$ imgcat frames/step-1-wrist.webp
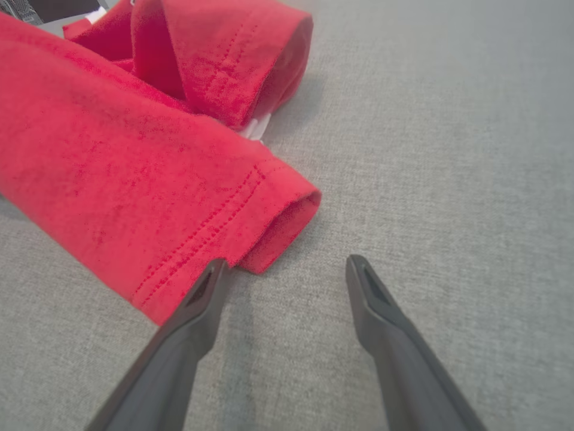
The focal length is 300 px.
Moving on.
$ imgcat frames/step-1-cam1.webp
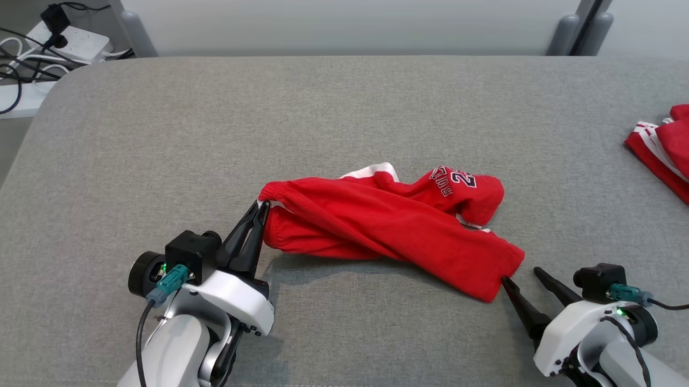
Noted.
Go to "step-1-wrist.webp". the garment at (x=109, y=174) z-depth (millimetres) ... 131
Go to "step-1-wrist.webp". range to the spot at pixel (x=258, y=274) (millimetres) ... 127
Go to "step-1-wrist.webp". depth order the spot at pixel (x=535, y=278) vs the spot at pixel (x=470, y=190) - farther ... spot at pixel (x=470, y=190)
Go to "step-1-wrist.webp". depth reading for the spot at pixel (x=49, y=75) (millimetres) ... 142
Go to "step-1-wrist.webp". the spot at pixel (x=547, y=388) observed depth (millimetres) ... 81
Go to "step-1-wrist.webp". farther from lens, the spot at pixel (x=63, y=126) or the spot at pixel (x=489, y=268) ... spot at pixel (x=63, y=126)
